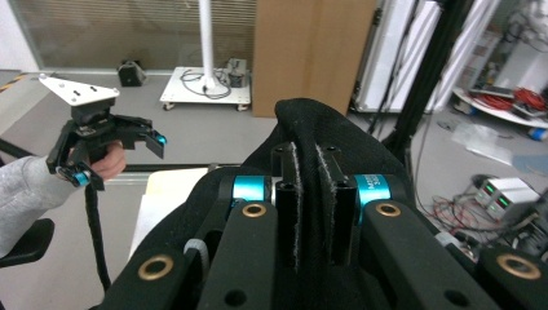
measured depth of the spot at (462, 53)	208 centimeters
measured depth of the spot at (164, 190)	65 centimeters
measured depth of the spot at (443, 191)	173 centimeters
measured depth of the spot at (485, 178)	183 centimeters
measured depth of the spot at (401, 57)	123 centimeters
